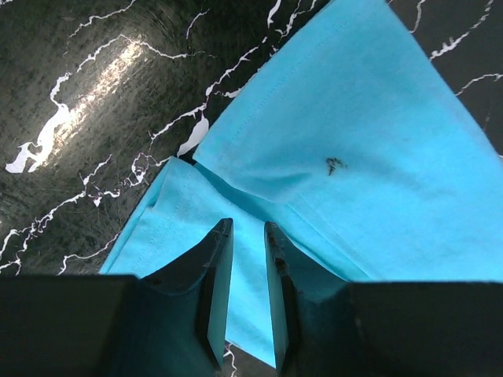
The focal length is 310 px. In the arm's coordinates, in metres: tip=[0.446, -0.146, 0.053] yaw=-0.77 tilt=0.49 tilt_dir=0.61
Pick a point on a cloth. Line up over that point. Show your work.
Cloth: at (370, 133)
Spot straight below the gripper: (243, 201)
Gap right in the image ≈ 0.071 m
Gap up in the image ≈ 0.040 m
Image right, in the arm's axes = (cos(yaw), sin(yaw)) = (cos(-0.77), sin(-0.77)) = (0.718, -0.696)
Image up, in the arm's axes = (-sin(yaw), cos(yaw)) = (0.696, 0.718)
Move = gap right · image right + gap up · image up = 0.071 · (0.718, -0.696) + 0.040 · (0.696, 0.718) = (0.079, -0.021) m
Goal = tip + move = (0.446, -0.146) + (0.079, -0.021) = (0.525, -0.167) m
Distance to move = √(0.079² + (-0.021)²) = 0.082 m
Lined up already (within 0.02 m)? 0.082 ≥ 0.02, so no
